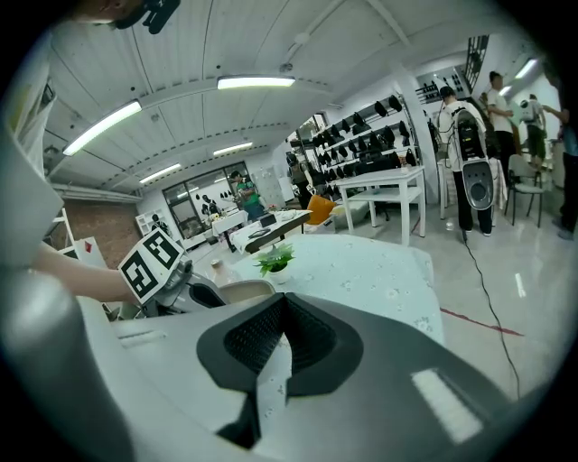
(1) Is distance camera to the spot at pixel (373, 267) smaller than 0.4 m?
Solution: Yes.
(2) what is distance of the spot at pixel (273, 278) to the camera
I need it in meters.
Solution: Relative to the camera, the spot at pixel (273, 278) sits at a depth of 0.323 m.
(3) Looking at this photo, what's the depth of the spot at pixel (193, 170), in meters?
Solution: The z-distance from the camera to the spot at pixel (193, 170) is 4.208 m.
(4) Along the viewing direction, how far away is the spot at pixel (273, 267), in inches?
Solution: Seen from the camera, the spot at pixel (273, 267) lies at a depth of 12.0 in.
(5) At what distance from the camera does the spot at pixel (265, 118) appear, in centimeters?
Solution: The spot at pixel (265, 118) sits 305.6 cm from the camera.
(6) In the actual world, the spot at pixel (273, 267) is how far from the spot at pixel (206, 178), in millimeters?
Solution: Taking depth into account, the spot at pixel (273, 267) and the spot at pixel (206, 178) are 5446 mm apart.
